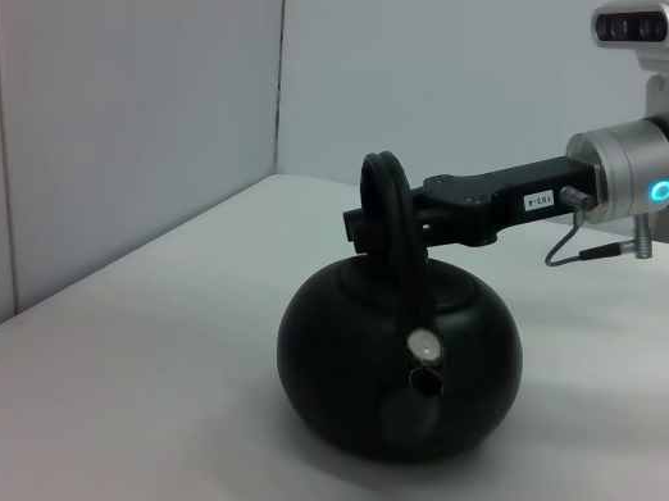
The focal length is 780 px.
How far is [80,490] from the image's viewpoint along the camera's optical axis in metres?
0.381

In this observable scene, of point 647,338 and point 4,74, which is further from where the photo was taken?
point 647,338

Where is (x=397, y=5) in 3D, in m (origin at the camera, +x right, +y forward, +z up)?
(0.063, 0.784, 0.245)

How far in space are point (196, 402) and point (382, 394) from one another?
5.16 inches

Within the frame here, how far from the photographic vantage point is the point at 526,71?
765 mm

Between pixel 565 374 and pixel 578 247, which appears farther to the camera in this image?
pixel 578 247

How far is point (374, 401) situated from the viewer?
1.240ft

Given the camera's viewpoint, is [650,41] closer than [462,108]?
Yes

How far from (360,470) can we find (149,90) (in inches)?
14.36

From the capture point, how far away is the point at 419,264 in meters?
0.379

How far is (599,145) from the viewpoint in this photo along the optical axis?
1.464ft

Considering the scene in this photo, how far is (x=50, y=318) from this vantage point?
535mm

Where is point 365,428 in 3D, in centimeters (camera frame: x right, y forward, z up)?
(1.5, 38.6, -8.8)

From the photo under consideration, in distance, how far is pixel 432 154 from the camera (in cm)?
82.8

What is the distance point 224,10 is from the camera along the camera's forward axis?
711 millimetres

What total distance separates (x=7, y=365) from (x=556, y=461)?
325 mm

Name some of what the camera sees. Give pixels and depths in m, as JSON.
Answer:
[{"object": "handle", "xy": [390, 213], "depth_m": 0.381}, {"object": "teapot", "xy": [400, 370], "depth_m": 0.372}]

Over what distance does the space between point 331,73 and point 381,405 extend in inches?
20.74
